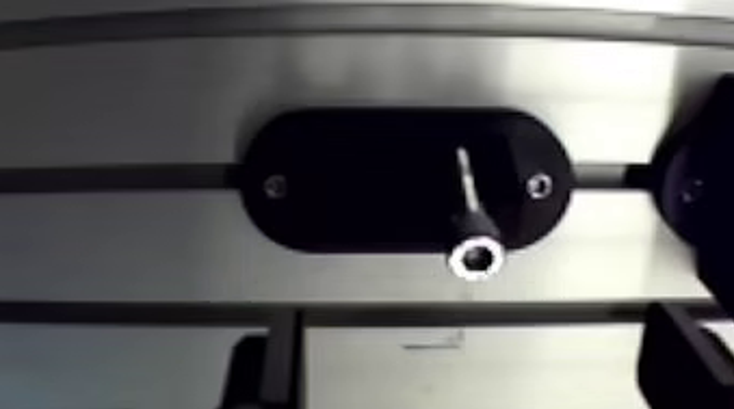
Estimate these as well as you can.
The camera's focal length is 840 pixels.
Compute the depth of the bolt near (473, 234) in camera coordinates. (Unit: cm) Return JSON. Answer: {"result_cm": 21.5}
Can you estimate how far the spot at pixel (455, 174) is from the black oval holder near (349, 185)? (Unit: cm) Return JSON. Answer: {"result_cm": 3.2}
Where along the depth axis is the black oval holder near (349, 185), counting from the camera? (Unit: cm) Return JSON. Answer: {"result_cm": 24.9}
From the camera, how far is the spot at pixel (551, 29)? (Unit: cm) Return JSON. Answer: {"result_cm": 25.7}
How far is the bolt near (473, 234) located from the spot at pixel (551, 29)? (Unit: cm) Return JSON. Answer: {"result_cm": 8.2}
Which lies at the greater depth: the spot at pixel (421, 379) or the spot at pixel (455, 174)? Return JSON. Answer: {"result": "spot at pixel (421, 379)"}
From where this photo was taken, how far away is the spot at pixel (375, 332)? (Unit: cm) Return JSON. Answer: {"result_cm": 28.4}
